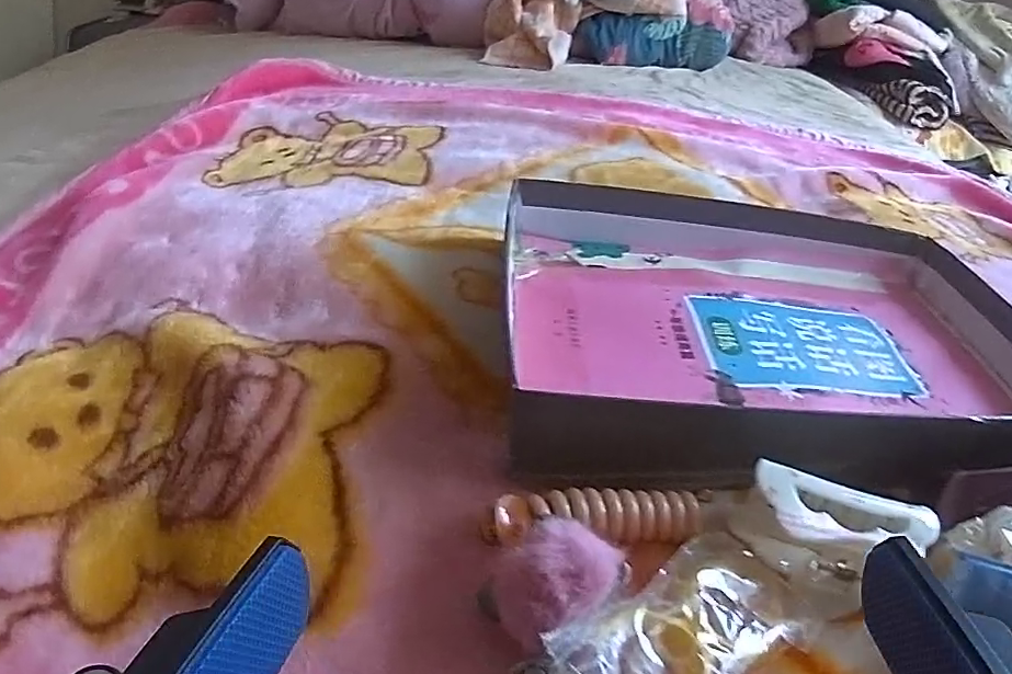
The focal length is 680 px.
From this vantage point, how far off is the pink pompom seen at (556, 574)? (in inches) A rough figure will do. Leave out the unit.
7
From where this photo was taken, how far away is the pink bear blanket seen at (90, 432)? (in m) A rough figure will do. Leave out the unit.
0.22
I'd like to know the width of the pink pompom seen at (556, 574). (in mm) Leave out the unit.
37
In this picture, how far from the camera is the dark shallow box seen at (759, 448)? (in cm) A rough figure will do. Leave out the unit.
24
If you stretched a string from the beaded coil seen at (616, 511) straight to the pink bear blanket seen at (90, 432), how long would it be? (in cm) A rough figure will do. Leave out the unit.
21
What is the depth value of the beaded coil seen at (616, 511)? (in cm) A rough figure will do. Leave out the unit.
22
